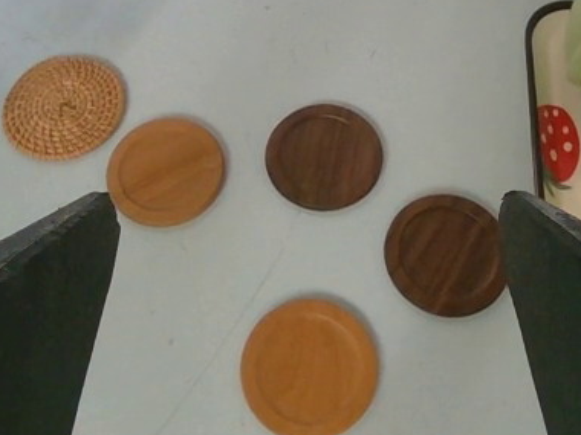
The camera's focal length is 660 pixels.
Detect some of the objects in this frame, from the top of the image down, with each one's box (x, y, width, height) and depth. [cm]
1. brown wooden coaster: [3, 56, 122, 104], 53.3 cm
2. brown wooden coaster: [266, 104, 118, 107], 50.8 cm
3. brown wooden coaster: [107, 118, 118, 109], 50.3 cm
4. brown wooden coaster: [385, 195, 121, 122], 46.8 cm

